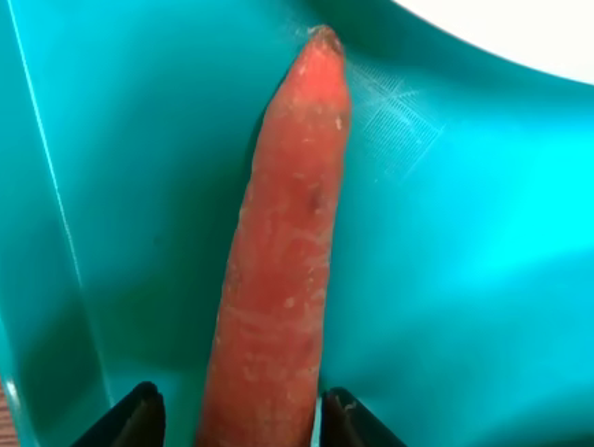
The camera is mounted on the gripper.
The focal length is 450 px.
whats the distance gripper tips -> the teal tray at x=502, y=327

approximately 6.0 cm

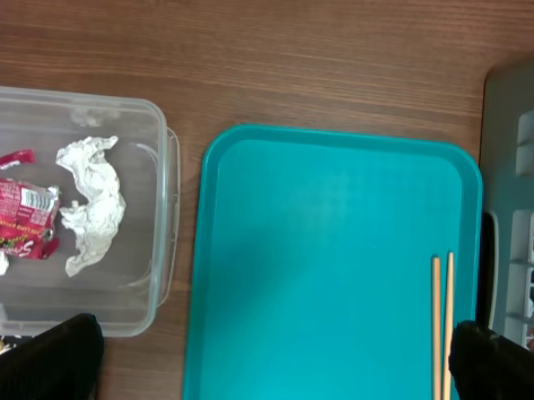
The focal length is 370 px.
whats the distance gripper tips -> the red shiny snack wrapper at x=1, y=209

approximately 36.8 cm

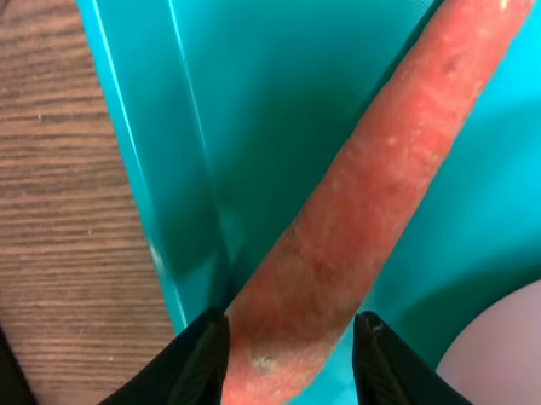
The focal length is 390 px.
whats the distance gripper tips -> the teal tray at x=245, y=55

approximately 6.9 cm

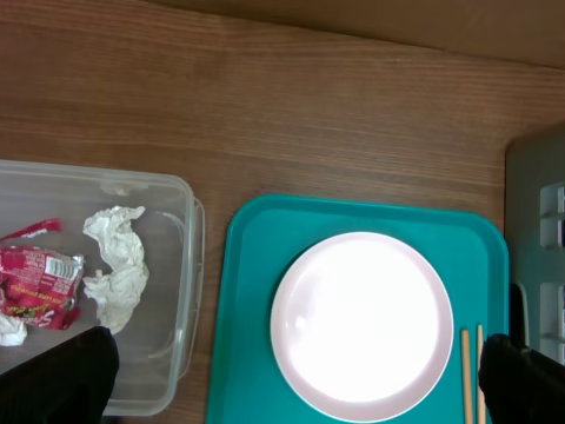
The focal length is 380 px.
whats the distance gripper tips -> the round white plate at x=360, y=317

approximately 32.1 cm

